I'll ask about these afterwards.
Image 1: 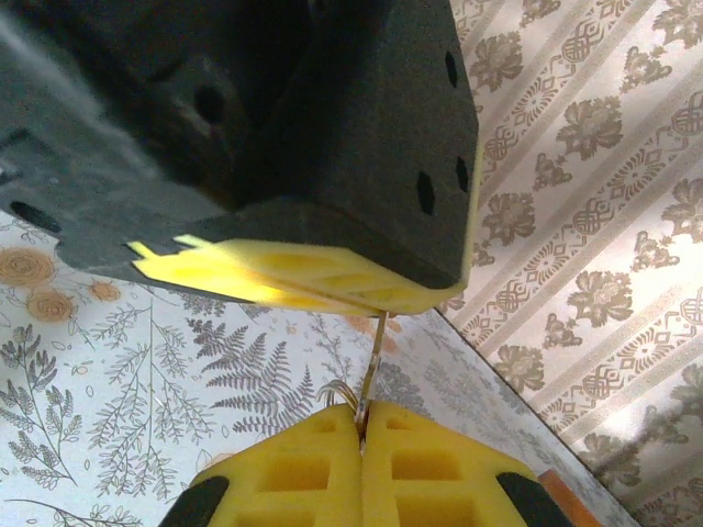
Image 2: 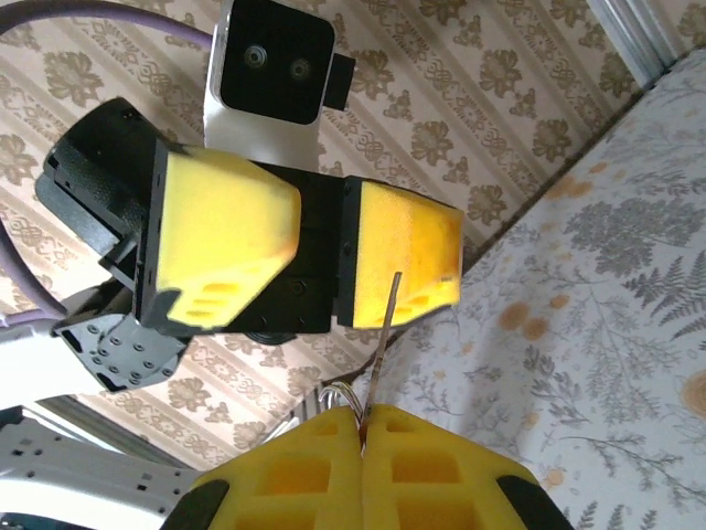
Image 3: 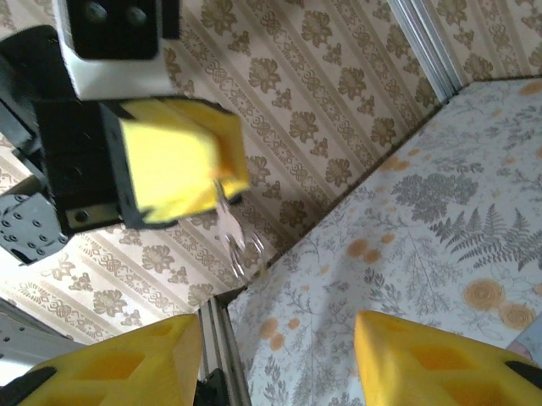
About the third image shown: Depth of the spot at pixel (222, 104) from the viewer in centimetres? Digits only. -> 65.8
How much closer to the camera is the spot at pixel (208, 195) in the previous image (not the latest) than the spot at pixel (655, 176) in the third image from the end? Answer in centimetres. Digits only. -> 35.5
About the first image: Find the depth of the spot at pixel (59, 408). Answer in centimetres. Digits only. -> 25.3
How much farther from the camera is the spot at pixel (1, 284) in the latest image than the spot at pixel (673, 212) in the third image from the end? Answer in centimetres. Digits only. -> 19.2
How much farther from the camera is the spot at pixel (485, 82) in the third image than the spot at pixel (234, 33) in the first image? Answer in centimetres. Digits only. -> 62.1
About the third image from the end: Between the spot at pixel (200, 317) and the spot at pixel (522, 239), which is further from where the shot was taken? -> spot at pixel (522, 239)
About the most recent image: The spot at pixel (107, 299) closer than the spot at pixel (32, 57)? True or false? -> false
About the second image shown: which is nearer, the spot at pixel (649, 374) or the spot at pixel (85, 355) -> spot at pixel (85, 355)
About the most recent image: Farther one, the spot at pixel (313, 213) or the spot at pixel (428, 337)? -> spot at pixel (313, 213)
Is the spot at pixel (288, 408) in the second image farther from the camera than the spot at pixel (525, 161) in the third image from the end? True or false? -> true
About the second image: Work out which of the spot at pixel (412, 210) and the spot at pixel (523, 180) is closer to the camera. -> spot at pixel (412, 210)
